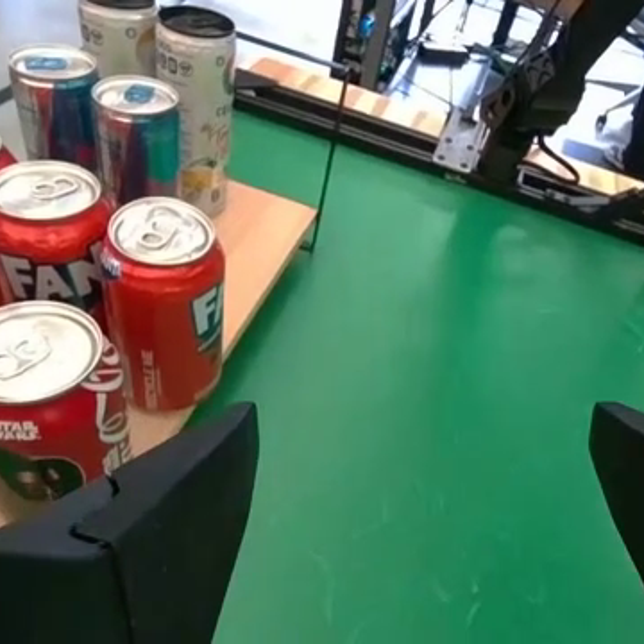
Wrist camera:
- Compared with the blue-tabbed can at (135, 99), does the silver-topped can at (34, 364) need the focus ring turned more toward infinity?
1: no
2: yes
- 1
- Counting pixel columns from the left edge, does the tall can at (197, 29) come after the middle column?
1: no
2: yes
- 1
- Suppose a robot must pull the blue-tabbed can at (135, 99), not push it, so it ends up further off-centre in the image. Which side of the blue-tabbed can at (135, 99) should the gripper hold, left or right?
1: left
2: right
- 1
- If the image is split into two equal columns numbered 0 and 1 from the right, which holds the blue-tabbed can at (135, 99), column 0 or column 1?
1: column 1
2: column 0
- 1
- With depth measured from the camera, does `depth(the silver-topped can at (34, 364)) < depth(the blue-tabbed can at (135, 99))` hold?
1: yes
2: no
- 1
